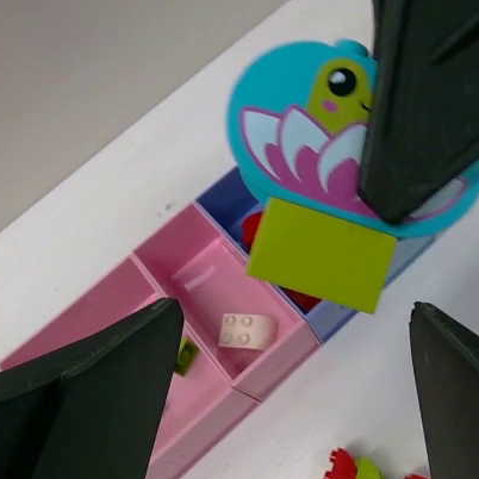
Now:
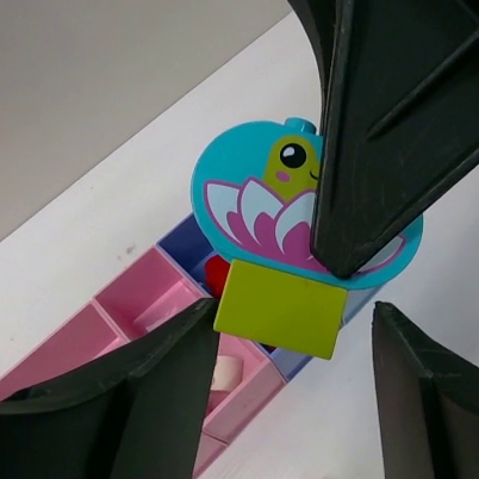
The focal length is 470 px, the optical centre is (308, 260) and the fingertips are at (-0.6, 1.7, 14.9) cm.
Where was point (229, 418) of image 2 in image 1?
[262, 377]
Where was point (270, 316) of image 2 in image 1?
[310, 264]
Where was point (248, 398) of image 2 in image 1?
[282, 358]
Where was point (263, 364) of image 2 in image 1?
[298, 325]
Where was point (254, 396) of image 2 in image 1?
[288, 356]
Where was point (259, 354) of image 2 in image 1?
[294, 314]
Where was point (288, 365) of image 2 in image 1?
[324, 327]
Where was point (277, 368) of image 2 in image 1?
[311, 330]
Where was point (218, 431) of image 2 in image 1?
[251, 389]
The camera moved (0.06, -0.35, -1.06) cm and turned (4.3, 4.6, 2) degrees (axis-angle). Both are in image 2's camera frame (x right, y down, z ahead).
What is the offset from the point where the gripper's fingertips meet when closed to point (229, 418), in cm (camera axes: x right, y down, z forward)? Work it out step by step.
Same point in image 1: (262, 377)
Lens distortion: small
With the camera's turn undone = (262, 377) rotated by (-4.3, -4.6, -2) degrees = (227, 419)
Shift in x = 227 - 229 = -2 px, too small to triangulate
Depth by eye ≈ 37.9 cm
Right of the camera = (x - centre x) × depth / focal length = (229 - 308) × 37.9 / 470 = -6.4 cm
Down from the camera = (y - centre y) × depth / focal length = (418 - 260) × 37.9 / 470 = 12.7 cm
From the fingertips = (right, down, depth) - fingertips = (-6.4, 12.7, 37.9) - (-0.6, 1.7, 14.9) = (-5.8, 11.0, 23.0) cm
Is that point where the fingertips would close? no
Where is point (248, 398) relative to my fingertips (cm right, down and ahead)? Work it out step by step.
Same point in image 1: (282, 358)
Lens distortion: small
With the camera's turn undone = (282, 358) rotated by (-4.3, -4.6, -2) degrees = (247, 398)
Shift in x = 247 - 248 = -1 px, too small to triangulate
Depth by eye ≈ 38.4 cm
Right of the camera = (x - centre x) × depth / focal length = (248 - 308) × 38.4 / 470 = -4.9 cm
Down from the camera = (y - centre y) × depth / focal length = (398 - 260) × 38.4 / 470 = 11.3 cm
From the fingertips = (right, down, depth) - fingertips = (-4.9, 11.3, 38.4) - (-0.6, 1.7, 14.9) = (-4.3, 9.6, 23.5) cm
Is that point where the fingertips would close? no
